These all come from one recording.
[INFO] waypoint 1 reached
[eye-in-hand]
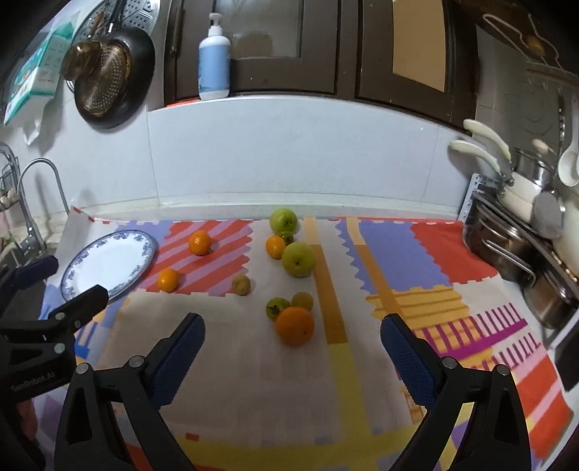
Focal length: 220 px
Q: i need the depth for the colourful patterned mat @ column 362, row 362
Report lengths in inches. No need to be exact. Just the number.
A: 8
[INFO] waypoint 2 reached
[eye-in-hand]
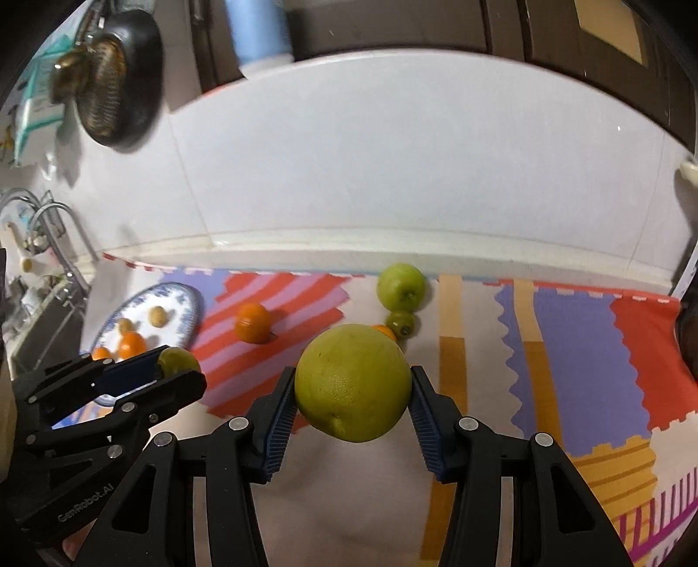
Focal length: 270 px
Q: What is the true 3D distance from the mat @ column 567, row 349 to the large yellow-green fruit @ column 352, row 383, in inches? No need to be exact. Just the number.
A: 10
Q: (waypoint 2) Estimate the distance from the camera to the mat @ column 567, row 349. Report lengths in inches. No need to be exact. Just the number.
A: 8
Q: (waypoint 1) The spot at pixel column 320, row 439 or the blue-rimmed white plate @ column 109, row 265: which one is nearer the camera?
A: spot at pixel column 320, row 439
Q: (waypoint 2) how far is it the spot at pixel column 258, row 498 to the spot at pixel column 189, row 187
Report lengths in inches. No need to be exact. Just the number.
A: 14
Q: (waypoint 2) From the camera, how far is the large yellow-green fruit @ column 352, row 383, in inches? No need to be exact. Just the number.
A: 3
